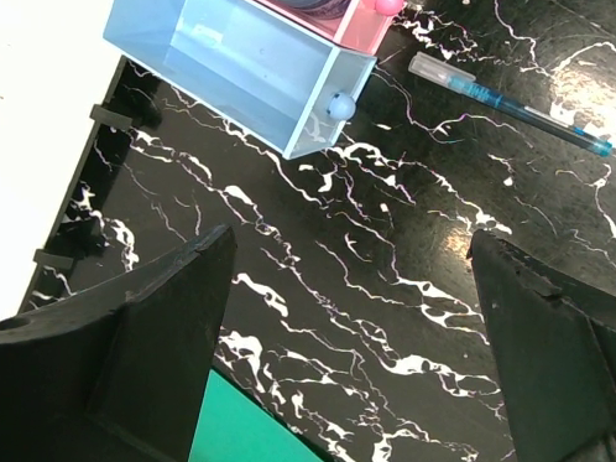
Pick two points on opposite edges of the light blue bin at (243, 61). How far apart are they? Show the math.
Physical size ≈ 18.2 cm
Edges: (114, 0), (349, 117)
Size in pixels = √((349 - 114)² + (117 - 0)²) = 263 px
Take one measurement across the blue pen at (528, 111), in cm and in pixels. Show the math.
Physical size ≈ 14.2 cm
Edges: (413, 60), (612, 149)
Size in pixels = √((612 - 413)² + (149 - 60)²) = 218 px
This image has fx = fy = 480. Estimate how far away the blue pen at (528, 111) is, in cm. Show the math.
Distance from the camera = focal length · physical size / size in pixels = 480 · 14.2 / 218 = 31.3 cm
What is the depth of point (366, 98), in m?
0.354
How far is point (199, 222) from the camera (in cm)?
40.7
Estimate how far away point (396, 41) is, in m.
0.344
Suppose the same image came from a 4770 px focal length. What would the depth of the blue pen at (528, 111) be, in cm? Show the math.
Distance from the camera = focal length · physical size / size in pixels = 4770 · 14.2 / 218 = 310.7 cm
